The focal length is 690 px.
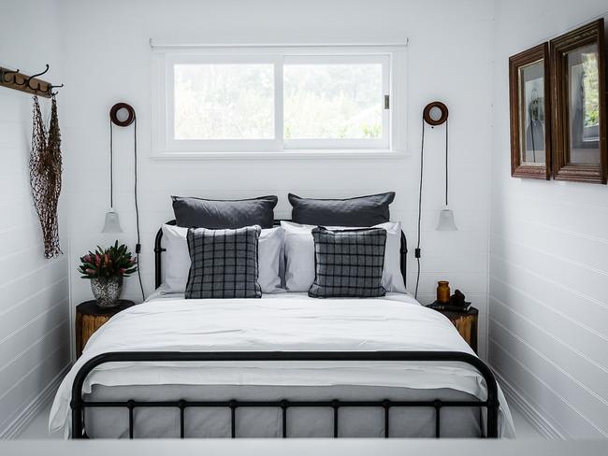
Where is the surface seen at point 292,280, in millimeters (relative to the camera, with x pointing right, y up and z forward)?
(-64, -291, 3811)

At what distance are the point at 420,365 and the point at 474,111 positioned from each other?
230 cm

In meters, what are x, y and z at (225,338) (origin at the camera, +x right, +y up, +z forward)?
(-0.30, -0.43, 2.69)

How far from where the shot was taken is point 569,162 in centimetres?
317

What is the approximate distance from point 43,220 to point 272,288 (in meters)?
1.31

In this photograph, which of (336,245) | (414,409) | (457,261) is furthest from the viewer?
(457,261)

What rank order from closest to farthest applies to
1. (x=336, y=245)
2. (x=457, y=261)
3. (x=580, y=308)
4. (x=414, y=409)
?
(x=414, y=409)
(x=580, y=308)
(x=336, y=245)
(x=457, y=261)

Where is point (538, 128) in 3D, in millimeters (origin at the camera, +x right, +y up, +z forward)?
(1183, 503, 3494)

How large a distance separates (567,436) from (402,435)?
1132 mm

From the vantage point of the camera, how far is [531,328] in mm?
3703

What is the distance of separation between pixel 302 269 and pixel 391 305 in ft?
2.29

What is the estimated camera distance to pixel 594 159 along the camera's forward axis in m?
2.89

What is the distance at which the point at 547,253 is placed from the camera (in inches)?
138

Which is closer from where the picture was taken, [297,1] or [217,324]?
[217,324]

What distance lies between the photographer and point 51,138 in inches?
151

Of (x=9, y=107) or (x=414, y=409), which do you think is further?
(x=9, y=107)

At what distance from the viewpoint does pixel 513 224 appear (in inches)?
157

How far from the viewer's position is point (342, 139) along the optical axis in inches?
177

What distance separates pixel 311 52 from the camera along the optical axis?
4.38 m

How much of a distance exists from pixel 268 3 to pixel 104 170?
147cm

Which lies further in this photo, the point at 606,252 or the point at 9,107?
the point at 9,107

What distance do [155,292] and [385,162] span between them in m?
1.64

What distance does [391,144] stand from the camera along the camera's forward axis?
4.42 meters
